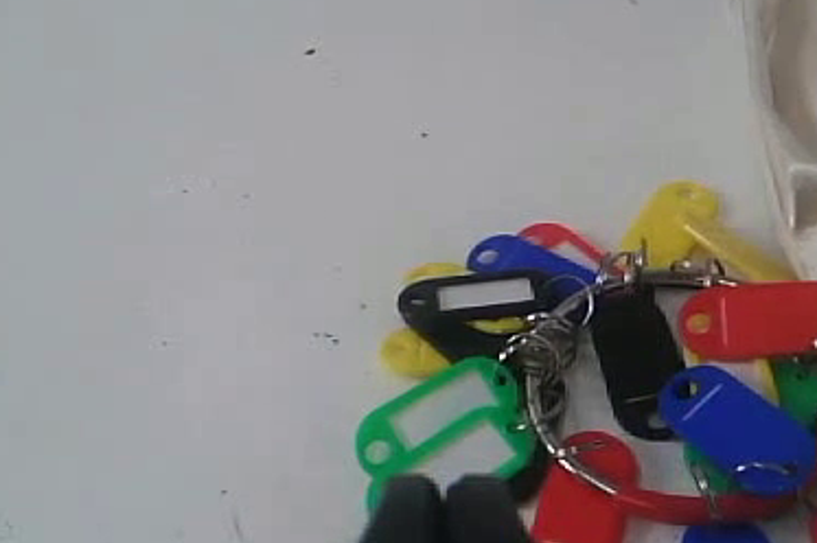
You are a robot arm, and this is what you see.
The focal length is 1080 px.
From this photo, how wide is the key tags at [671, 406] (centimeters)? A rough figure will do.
2 centimeters
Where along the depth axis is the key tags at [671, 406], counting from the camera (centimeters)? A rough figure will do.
28 centimeters
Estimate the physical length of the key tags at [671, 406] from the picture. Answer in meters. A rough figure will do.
0.04 meters
